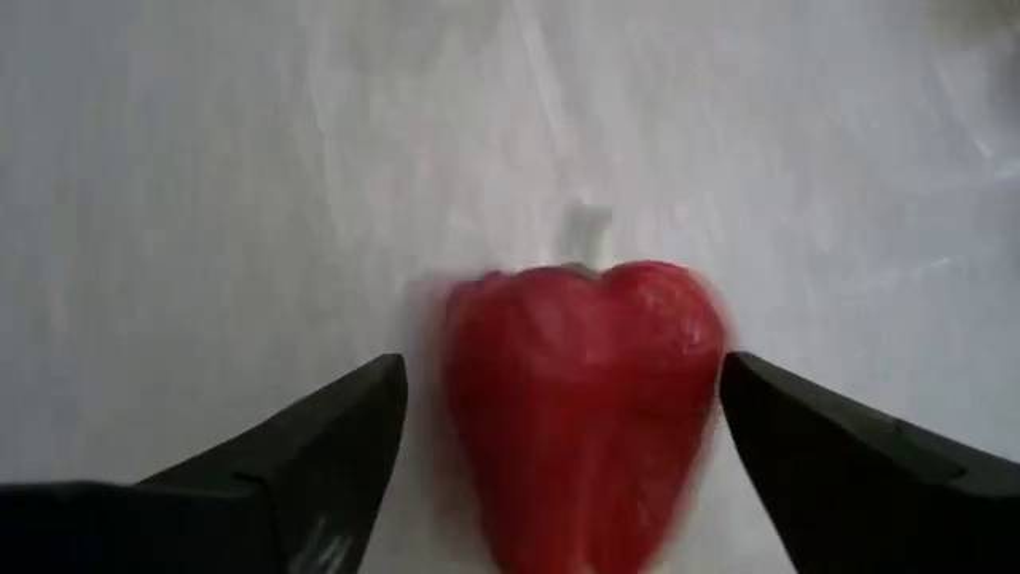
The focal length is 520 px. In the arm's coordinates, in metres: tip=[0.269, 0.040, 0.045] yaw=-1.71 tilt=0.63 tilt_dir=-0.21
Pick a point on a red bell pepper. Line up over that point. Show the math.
Red bell pepper: at (582, 405)
Spot straight below the gripper: (562, 379)
Gap right in the picture ≈ 0.004 m
Gap up in the picture ≈ -0.006 m
Picture right, in the arm's axes = (cos(yaw), sin(yaw)) = (cos(-1.71), sin(-1.71)) = (-0.139, -0.990)
Picture up, in the arm's axes = (-sin(yaw), cos(yaw)) = (0.990, -0.139)
Move = gap right × picture right + gap up × picture up = 0.004 × (-0.139, -0.990) + (-0.006) × (0.990, -0.139) = (-0.006, -0.003) m
New position = tip + move = (0.269, 0.040) + (-0.006, -0.003) = (0.263, 0.037) m
Length of the move = √((-0.006)² + (-0.003)²) = 0.007 m
Lined up before the move (within 0.02 m)? 0.007 < 0.02, so yes
